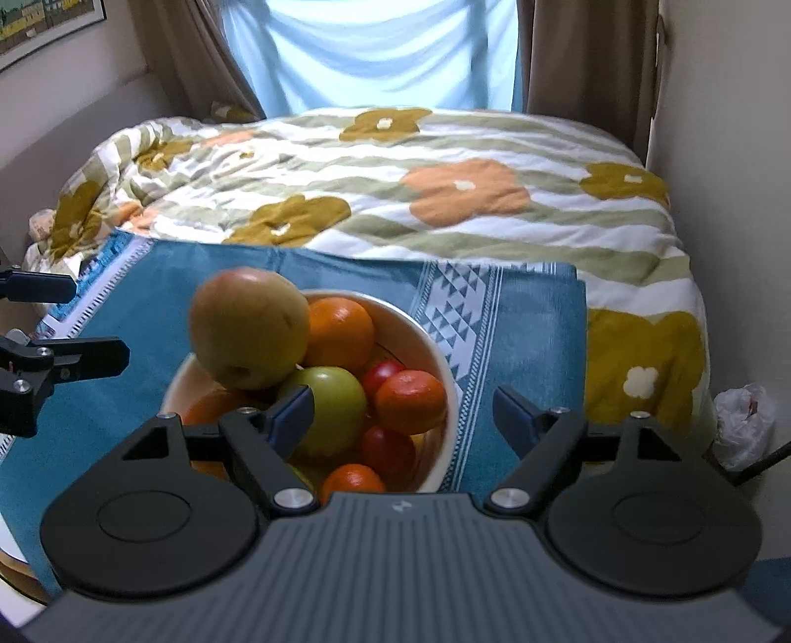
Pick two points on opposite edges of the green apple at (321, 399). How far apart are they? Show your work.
True size ~ 5.1 cm
Edge pixels: (312, 367), (337, 454)
Size in the image = sqrt((337 - 312)**2 + (454 - 367)**2) = 91 px
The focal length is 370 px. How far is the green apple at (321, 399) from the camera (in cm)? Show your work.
Depth = focal length * true size / size in the image = 370 * 5.1 / 91 = 20.7 cm
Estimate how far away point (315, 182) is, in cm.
87.4
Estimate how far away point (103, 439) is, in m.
0.233
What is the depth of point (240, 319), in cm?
17.7
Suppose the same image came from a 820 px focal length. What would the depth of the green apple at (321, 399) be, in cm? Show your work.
Depth = focal length * true size / size in the image = 820 * 5.1 / 91 = 46.0 cm
